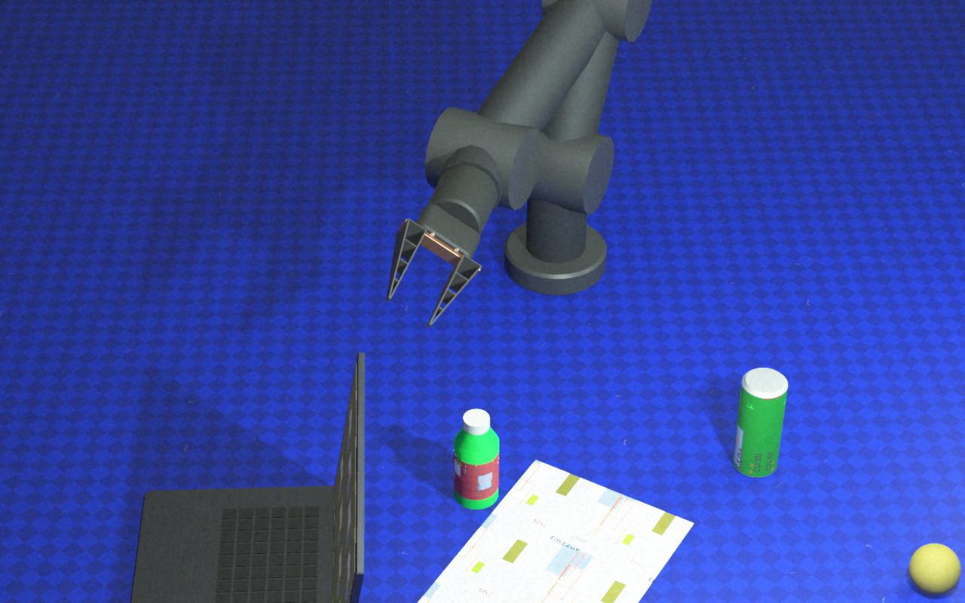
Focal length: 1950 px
Operator: I'm wondering how far the bottle seen at (476, 462) is from the can seen at (760, 422). (in meters) Leave out the unit.
Robot: 0.3
Operator: Give the depth of the ball relative to the camera. (in meters) Leave out the unit.
Robot: 2.1
Operator: how wide is the can, more than 0.02 m?
Robot: Yes
